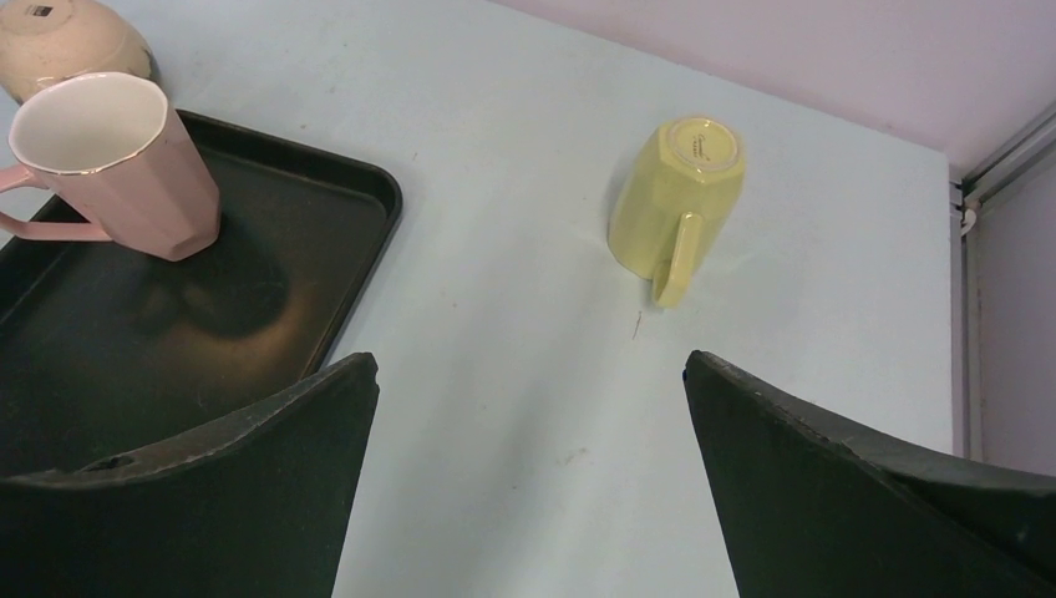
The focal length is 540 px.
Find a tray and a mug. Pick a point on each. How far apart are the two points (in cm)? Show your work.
Tray: pixel (148, 343), depth ≈ 36.7 cm
Mug: pixel (680, 193), depth ≈ 35.2 cm
Gap across the image ≈ 37.6 cm
Depth gap = 36.7 - 35.2 = 1.5 cm
Straight-line distance = √(gap across the image² + depth gap²) = √(37.6² + 1.5²) = 37.6 cm
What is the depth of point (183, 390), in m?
0.354
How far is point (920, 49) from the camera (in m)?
0.472
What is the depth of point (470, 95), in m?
0.510
